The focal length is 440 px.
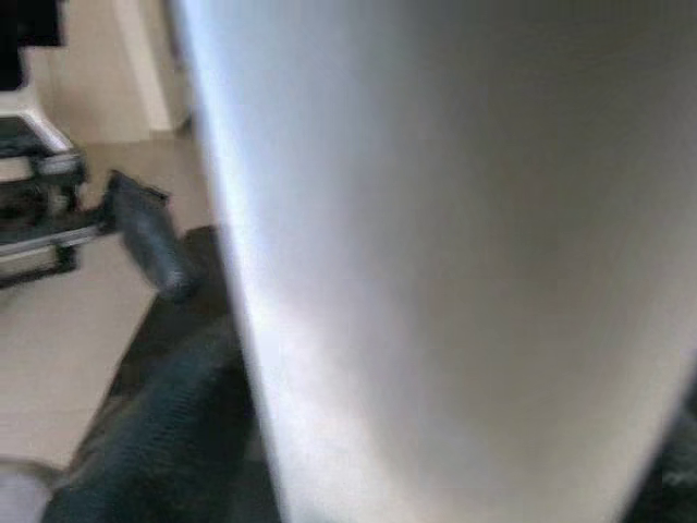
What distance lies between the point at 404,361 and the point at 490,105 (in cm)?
3.4

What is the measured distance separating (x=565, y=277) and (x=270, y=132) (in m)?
0.037

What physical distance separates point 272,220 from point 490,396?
38 mm

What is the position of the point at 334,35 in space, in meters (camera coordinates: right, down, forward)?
(-0.001, -0.021, 0.042)

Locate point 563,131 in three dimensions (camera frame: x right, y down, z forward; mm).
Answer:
(21, -12, 43)

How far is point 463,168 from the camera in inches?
1.83

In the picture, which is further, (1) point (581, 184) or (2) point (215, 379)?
(2) point (215, 379)

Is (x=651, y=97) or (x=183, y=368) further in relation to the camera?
(x=183, y=368)

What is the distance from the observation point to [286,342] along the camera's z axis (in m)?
0.062

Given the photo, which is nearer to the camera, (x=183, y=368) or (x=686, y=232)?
(x=686, y=232)

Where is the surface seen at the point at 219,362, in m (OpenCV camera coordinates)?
(-0.021, 0.017, 0.070)

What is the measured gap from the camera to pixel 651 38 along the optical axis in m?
0.040

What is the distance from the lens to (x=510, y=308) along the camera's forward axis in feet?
0.175

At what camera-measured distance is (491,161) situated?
0.150 ft

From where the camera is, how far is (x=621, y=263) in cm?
4.9

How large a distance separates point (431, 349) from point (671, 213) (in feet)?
0.102

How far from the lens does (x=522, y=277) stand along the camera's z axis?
0.167 feet

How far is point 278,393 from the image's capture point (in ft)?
0.212

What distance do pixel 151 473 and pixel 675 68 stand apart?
0.251 ft

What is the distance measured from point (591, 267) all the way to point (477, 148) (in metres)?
0.019

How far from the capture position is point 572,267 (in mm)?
50
